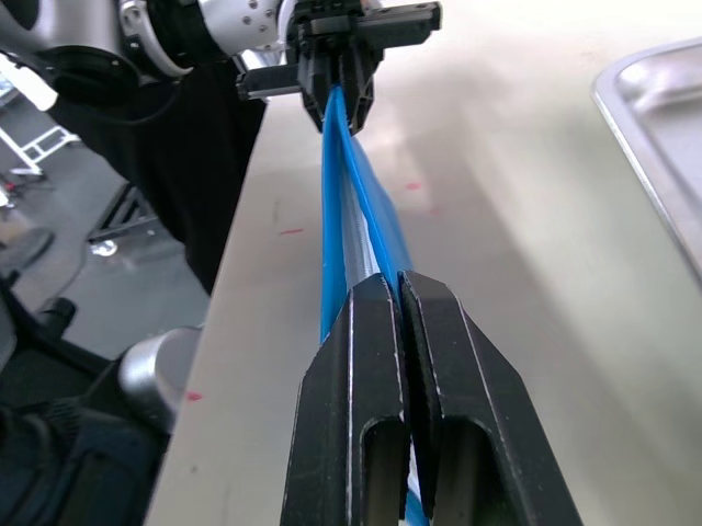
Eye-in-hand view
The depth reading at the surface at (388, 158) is 306 millimeters.
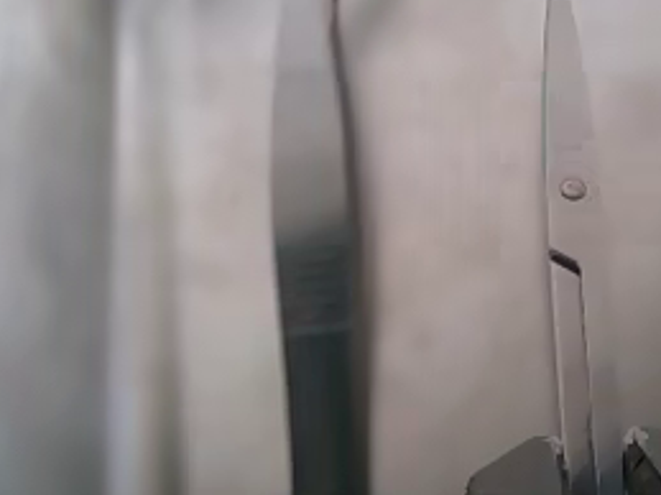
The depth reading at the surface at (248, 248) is 125 millimeters.
